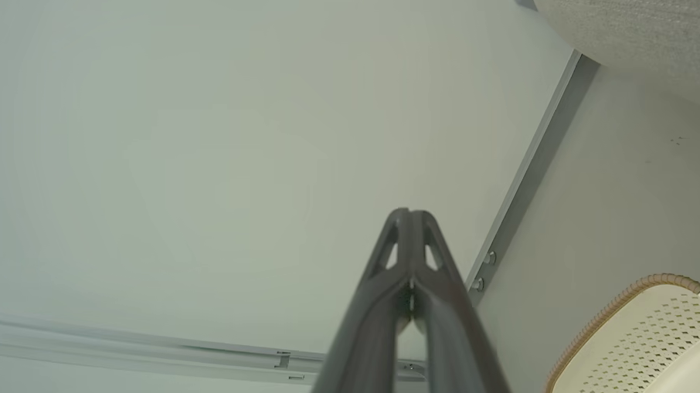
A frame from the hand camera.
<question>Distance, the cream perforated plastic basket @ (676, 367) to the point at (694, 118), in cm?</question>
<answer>34.6 centimetres</answer>
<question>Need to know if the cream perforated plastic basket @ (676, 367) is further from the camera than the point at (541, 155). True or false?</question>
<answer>false</answer>
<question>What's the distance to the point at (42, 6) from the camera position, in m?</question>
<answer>0.665 metres</answer>
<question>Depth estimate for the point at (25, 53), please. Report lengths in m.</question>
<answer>0.703 metres</answer>
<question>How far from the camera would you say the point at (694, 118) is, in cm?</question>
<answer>47.6 centimetres</answer>
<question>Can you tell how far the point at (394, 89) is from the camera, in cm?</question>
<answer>71.8 centimetres</answer>
